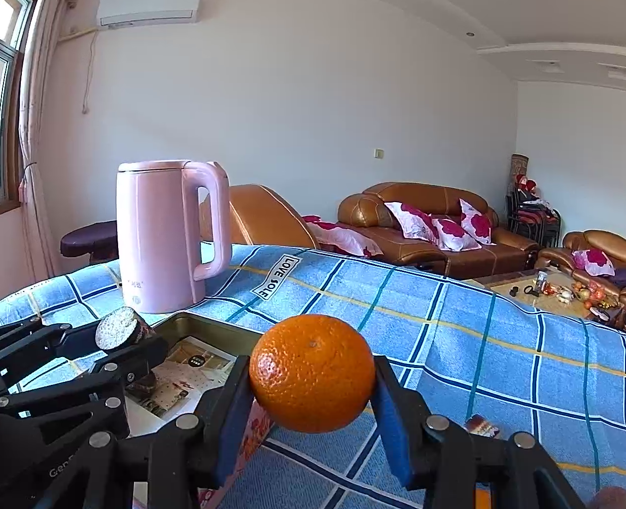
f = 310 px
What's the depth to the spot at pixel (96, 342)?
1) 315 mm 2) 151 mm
2
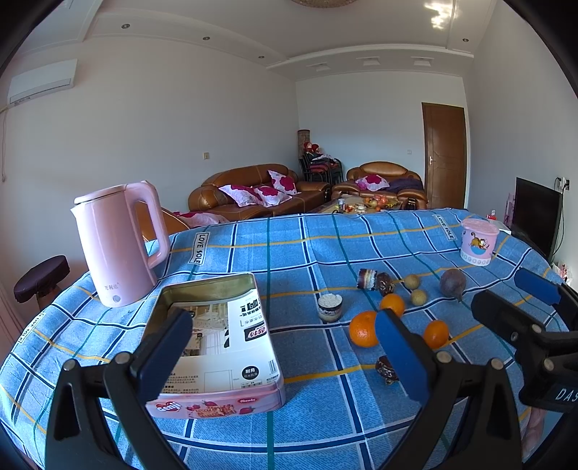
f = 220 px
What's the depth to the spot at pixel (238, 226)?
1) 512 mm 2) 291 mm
1
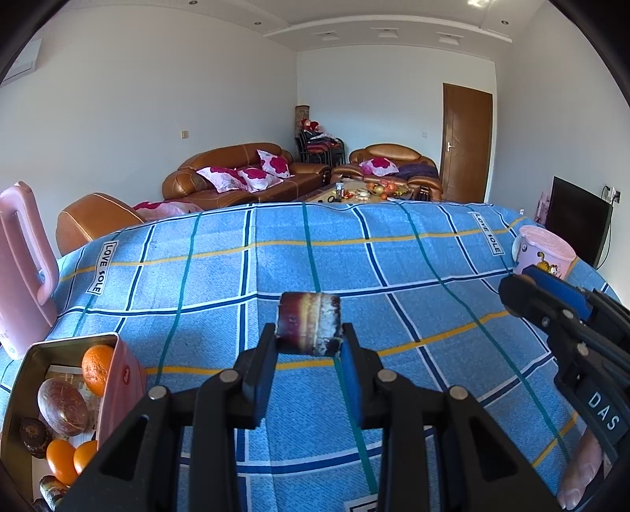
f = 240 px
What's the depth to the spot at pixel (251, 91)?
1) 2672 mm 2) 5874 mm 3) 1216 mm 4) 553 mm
1
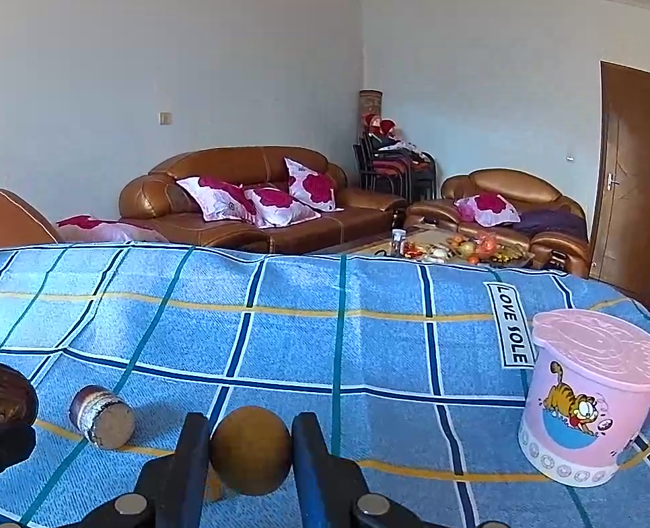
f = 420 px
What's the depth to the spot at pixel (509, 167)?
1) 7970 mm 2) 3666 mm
2
